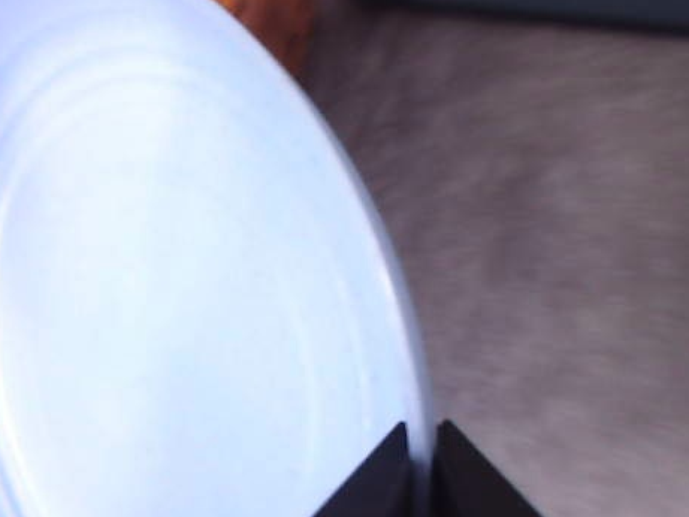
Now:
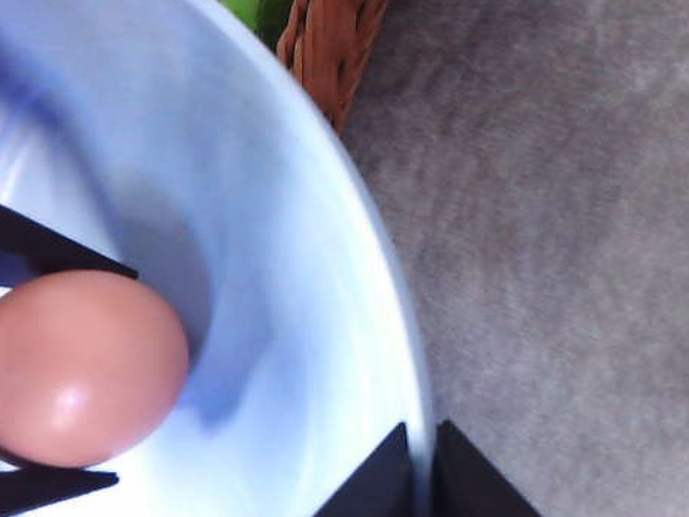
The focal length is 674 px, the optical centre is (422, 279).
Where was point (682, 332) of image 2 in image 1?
[534, 366]
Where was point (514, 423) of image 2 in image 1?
hidden
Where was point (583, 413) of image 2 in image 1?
hidden
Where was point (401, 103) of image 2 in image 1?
hidden
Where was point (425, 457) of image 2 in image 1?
on the gripper
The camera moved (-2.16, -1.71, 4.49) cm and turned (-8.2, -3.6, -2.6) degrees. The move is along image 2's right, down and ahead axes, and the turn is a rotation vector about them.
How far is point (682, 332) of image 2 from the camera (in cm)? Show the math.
Match in image 1: (534, 366)
Lens distortion: small
Corrected for the turn = (534, 366) rotated by (8.2, 3.6, 2.6) degrees = (575, 275)
Shift in x = 575 − 682 = -107 px
Pixels from centre = 575 − 422 = 153 px
Depth = (focal length × move right − pixels from centre × move ahead) / shift = (674 × (-2.16) − 153 × 4.49) / (-107) = (-1455.84 − 686.97) / (-107) = -2142.81 / (-107) = 20.0 cm
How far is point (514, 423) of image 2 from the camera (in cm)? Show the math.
Match in image 1: hidden, so can't triangulate
Depth ≈ 23.2 cm
